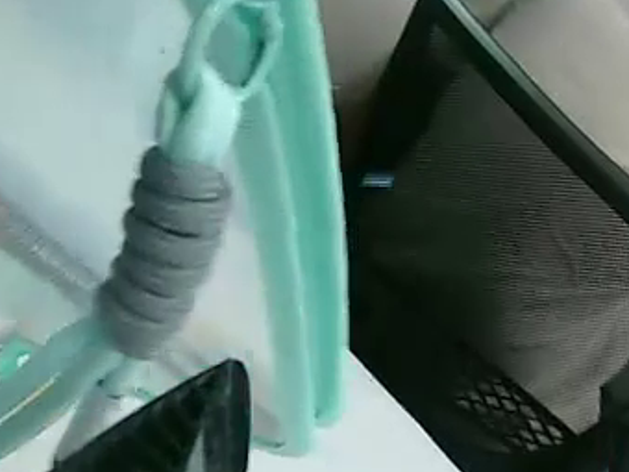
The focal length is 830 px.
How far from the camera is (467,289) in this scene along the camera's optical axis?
922mm

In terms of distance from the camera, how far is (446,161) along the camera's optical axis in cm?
90.8

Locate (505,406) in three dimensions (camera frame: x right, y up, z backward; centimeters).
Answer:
(21.3, -19.0, -92.8)

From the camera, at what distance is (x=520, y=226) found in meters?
0.866

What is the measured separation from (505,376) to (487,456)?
0.101 metres

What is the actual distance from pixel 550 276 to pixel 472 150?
154mm

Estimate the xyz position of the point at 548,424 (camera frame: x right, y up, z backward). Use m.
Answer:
(0.257, -0.207, -0.914)

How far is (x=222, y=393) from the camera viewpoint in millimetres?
125

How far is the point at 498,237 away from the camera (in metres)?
0.885

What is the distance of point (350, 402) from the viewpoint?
2.059 feet

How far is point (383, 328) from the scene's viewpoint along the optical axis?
3.200 ft

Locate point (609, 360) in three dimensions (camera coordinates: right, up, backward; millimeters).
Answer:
(306, -129, -868)

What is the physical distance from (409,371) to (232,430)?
857 mm

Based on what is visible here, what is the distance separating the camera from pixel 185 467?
0.106 m

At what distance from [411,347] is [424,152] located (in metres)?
0.224

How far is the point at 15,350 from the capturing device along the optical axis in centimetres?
48.4
